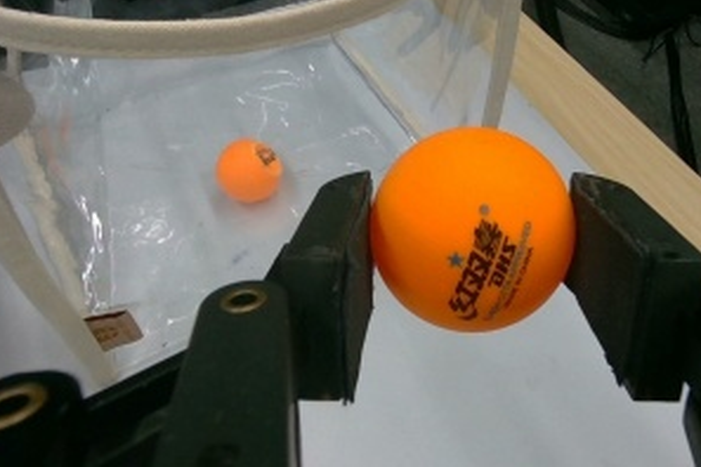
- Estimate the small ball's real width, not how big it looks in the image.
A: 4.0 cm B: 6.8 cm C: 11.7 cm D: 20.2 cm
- A
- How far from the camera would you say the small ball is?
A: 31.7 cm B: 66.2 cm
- A
